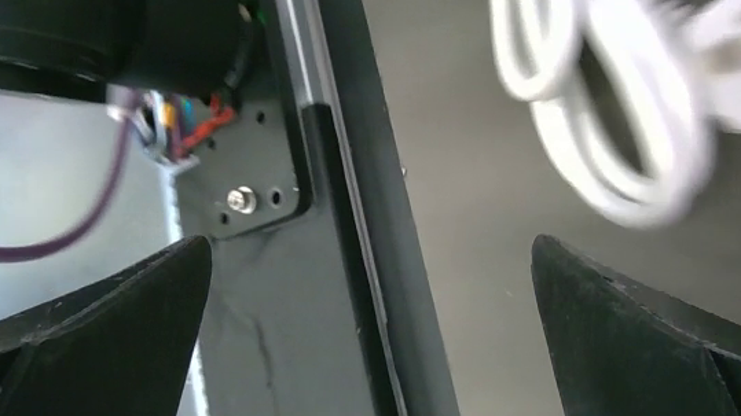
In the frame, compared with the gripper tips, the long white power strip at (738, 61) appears higher.
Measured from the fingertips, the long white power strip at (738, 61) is 0.103 m away.
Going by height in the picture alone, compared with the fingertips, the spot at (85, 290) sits lower.
